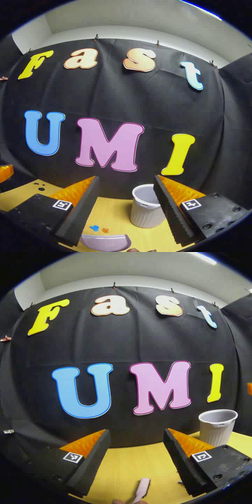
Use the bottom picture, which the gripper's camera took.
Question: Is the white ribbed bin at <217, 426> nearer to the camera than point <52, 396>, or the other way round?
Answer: the white ribbed bin at <217, 426>

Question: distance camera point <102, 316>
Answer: 47.9 centimeters

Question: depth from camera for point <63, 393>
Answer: 47.3 centimeters

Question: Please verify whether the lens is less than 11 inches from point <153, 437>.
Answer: no

